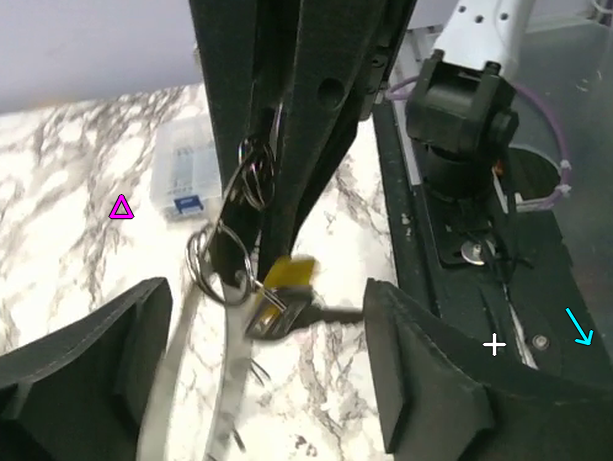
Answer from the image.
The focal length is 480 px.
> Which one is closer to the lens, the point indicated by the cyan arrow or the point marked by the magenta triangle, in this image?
The point indicated by the cyan arrow
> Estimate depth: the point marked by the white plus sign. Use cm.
40.9 cm
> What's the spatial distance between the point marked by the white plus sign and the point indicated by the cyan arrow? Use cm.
7.2 cm
